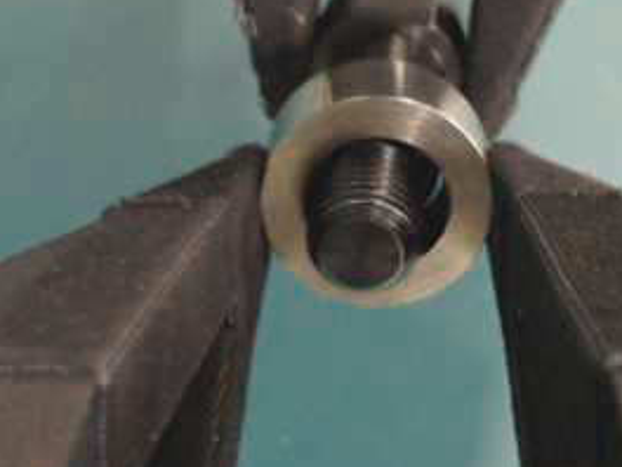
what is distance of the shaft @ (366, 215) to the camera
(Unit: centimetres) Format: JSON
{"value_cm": 15.6}
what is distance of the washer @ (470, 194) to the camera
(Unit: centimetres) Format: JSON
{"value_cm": 16.1}
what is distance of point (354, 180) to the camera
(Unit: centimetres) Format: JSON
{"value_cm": 15.9}
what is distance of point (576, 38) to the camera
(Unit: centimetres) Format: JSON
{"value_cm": 30.1}
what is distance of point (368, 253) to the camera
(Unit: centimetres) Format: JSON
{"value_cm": 15.7}
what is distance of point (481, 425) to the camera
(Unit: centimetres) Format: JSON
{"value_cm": 26.1}
